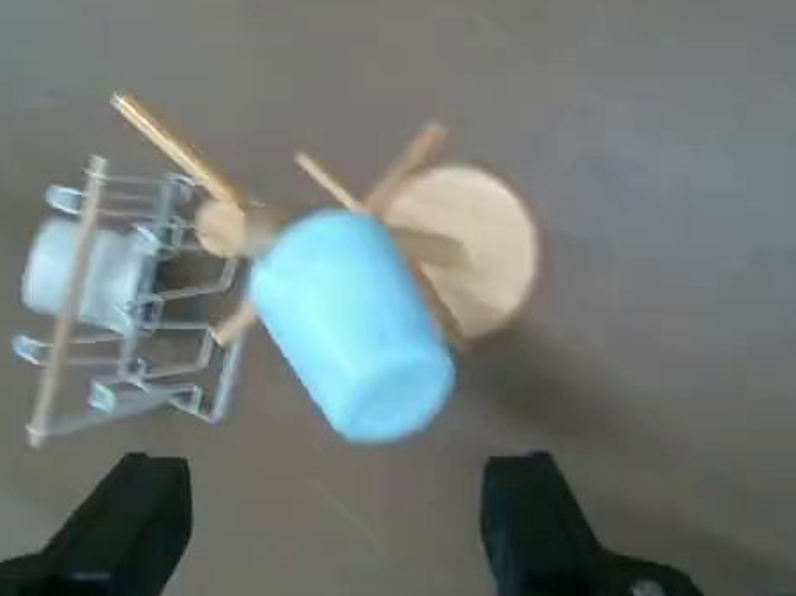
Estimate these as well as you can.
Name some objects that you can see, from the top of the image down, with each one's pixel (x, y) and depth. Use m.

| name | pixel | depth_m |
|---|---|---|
| wooden mug tree | [469, 243] | 0.589 |
| white cup | [117, 260] | 0.594 |
| light blue cup | [335, 292] | 0.289 |
| white wire dish rack | [144, 336] | 0.744 |

